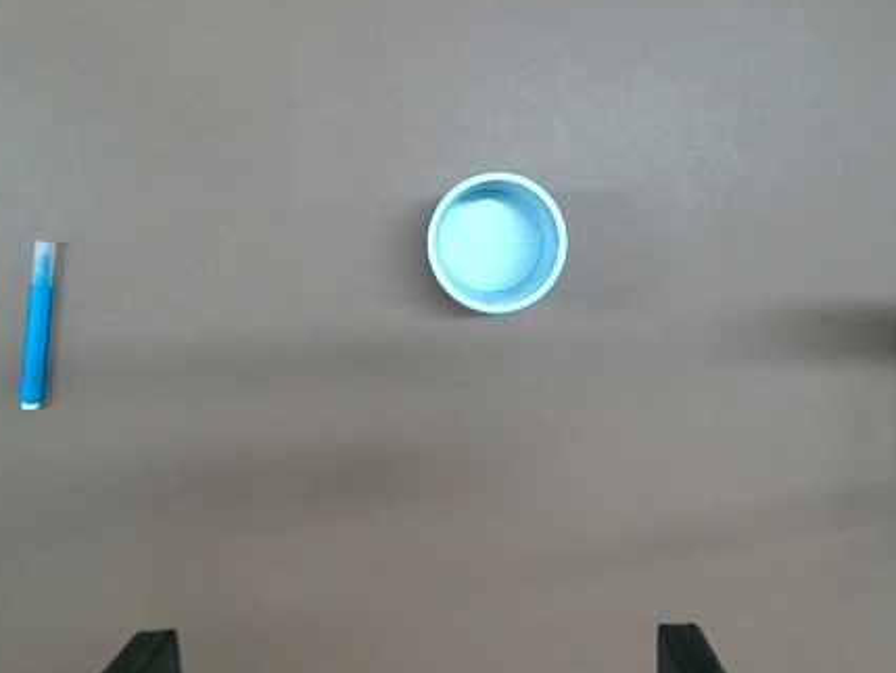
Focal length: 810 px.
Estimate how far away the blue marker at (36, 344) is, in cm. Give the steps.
Physical span ≈ 13.1 cm
Endpoints: (30, 409), (46, 240)
Span in pixels = √((46 − 30)² + (409 − 240)²) = 170 px
Distance = focal length × physical span / span in pixels = 810 × 13.1 / 170 = 62.4 cm
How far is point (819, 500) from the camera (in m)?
0.643
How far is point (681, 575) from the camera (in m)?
0.653
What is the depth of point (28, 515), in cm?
64.8
